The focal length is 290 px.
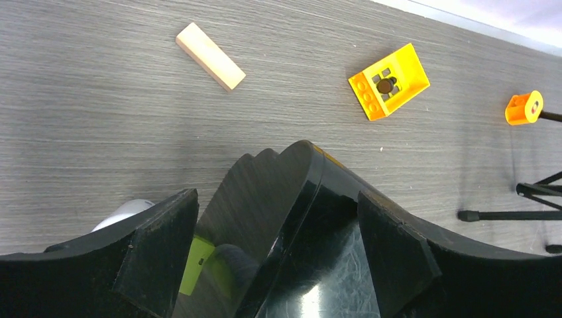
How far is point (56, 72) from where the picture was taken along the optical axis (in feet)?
0.833

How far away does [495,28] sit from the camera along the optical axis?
0.519m

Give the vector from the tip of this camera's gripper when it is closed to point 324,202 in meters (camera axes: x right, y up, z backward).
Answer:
(0.024, -0.003, 0.007)

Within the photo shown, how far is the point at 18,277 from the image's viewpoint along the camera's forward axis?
4.8 centimetres

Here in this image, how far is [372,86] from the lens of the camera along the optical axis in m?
0.353

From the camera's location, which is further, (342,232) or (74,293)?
(342,232)

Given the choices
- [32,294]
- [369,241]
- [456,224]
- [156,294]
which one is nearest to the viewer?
[32,294]

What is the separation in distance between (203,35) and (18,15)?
6.06 inches

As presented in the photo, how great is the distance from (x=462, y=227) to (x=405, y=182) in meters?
0.142

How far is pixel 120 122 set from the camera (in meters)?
0.272

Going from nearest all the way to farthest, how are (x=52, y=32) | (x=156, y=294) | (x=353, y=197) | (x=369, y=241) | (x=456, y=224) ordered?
(x=156, y=294) → (x=369, y=241) → (x=353, y=197) → (x=52, y=32) → (x=456, y=224)

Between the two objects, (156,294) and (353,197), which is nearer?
(156,294)

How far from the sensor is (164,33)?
292 mm

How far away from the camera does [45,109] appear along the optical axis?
0.820ft

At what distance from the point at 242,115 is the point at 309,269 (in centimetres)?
21.7

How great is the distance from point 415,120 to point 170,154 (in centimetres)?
34.4

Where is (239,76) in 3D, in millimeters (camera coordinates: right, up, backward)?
(-44, 90, -306)

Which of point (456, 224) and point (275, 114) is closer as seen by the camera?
point (275, 114)

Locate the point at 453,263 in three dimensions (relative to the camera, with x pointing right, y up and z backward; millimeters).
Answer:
(40, -24, -66)

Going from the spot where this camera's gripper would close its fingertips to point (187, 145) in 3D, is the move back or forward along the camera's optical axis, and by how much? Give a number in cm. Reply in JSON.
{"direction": "forward", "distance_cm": 14.6}

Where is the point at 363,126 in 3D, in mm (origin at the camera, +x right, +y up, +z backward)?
(111, 46, -385)

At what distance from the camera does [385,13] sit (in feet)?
1.346

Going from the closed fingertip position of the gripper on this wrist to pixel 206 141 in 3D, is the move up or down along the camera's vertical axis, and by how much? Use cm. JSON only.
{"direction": "up", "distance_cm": 3.8}

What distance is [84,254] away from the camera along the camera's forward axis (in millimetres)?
65

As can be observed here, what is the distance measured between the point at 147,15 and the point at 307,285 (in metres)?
0.294

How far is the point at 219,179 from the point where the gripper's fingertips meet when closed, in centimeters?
16.9

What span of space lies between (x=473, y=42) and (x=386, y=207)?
523 mm
